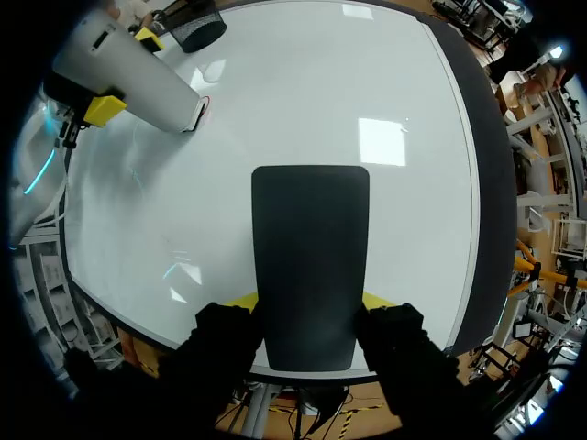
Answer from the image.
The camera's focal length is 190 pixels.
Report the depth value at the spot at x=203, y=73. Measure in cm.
17.3 cm
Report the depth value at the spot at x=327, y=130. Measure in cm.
17.2 cm
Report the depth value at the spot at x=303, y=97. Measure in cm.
17.1 cm
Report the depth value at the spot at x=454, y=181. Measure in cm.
16.8 cm
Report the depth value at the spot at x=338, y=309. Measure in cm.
8.3 cm
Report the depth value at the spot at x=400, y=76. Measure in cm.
16.6 cm
